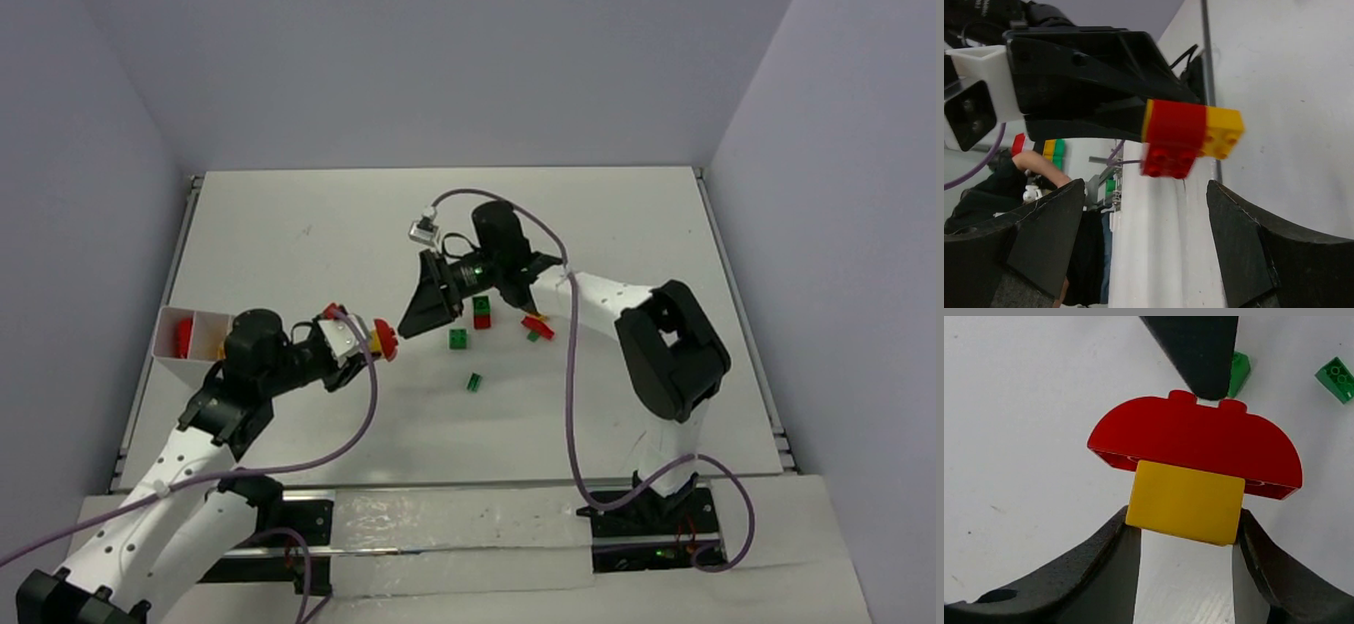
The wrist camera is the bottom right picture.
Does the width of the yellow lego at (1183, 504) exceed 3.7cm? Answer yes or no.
no

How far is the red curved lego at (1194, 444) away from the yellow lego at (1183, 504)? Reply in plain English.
Roughly 1.7cm in a straight line.

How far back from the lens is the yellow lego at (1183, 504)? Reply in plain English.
Estimated at 12.1cm.

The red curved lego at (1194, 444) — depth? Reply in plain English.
Roughly 12.4cm from the viewpoint.

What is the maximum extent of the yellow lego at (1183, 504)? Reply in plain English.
Somewhere around 3.1cm.

